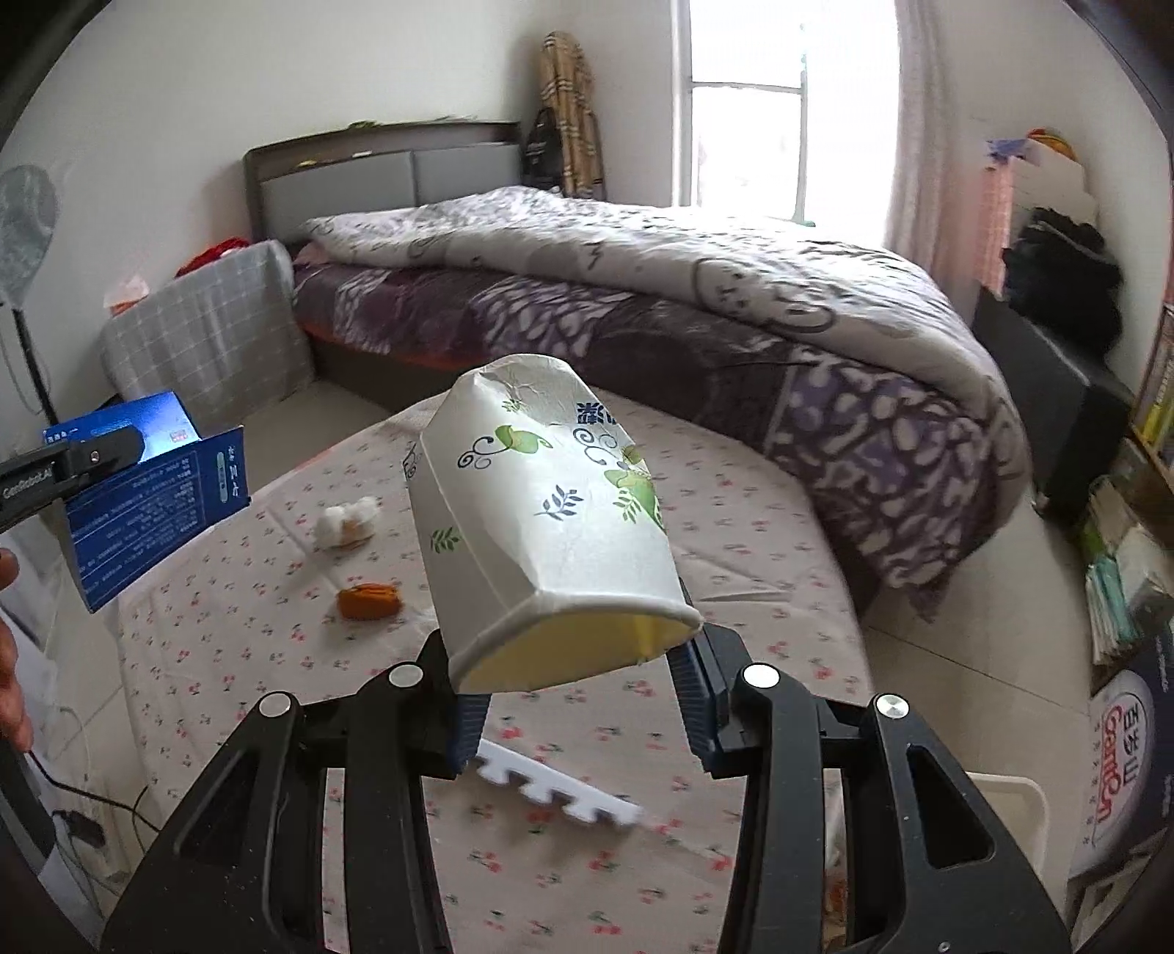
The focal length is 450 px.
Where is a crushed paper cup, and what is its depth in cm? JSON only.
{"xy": [547, 529], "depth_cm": 7.3}
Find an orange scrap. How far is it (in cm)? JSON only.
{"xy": [369, 600], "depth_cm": 31.3}
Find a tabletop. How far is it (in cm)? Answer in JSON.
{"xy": [734, 514], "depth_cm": 39.9}
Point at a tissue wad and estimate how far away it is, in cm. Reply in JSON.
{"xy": [347, 519], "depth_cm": 36.3}
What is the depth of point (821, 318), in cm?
48.4
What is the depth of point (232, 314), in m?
0.971
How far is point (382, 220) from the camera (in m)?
1.318
